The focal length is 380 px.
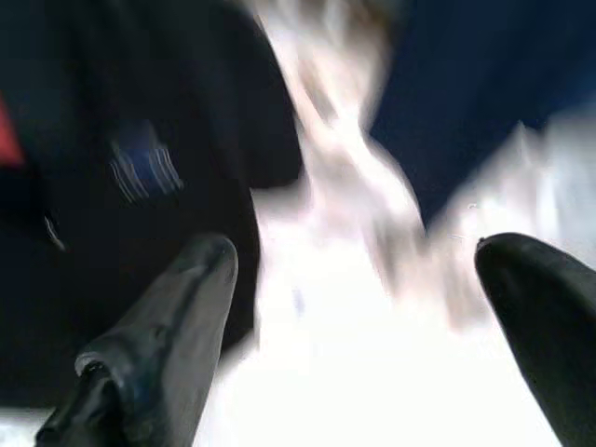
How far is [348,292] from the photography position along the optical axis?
0.874 m

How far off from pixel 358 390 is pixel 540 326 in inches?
30.77

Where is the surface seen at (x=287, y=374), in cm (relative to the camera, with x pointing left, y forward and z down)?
(2.4, 77.5, 32.3)

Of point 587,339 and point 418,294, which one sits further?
point 418,294

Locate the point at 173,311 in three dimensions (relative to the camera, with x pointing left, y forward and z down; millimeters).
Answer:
(21, 64, 16)

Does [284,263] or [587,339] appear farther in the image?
[284,263]

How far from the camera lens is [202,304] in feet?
0.236

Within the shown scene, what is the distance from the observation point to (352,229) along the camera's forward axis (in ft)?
3.159

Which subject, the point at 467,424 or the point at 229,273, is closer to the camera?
the point at 229,273

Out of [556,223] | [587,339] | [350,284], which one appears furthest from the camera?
[556,223]

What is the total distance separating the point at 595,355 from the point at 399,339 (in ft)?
2.729

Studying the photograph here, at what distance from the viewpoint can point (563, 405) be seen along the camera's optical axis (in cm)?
7.0

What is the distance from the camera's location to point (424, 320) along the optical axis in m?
0.866

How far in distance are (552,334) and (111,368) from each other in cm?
7.8

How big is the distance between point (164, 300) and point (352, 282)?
0.847m

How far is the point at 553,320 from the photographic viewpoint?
71mm

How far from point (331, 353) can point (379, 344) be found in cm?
11.1

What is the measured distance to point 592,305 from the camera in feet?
0.208

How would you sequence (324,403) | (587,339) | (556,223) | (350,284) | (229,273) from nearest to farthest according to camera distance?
(587,339)
(229,273)
(324,403)
(350,284)
(556,223)

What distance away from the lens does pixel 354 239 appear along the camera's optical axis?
0.948 metres

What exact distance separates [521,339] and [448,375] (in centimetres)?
84.2

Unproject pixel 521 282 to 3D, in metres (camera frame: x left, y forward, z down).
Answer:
(-0.048, 0.080, 0.014)

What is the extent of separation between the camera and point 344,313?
33.40 inches
